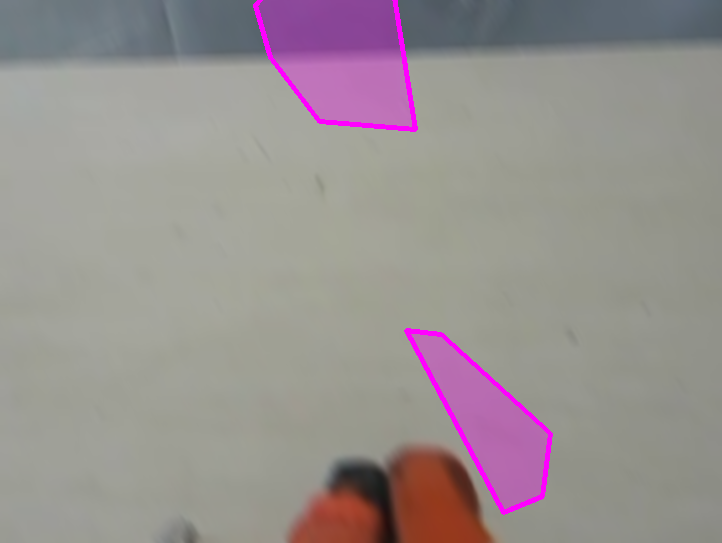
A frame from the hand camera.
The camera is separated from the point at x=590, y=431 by 37.5 cm.
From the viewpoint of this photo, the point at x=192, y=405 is 40.0 cm away.
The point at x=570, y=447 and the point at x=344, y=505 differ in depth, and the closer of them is the point at x=344, y=505.
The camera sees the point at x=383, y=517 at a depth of 9.9 cm.
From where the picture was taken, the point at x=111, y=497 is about 36.1 cm away.
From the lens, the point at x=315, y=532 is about 9.6 cm away.
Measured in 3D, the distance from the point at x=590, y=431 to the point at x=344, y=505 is 29.1 cm.
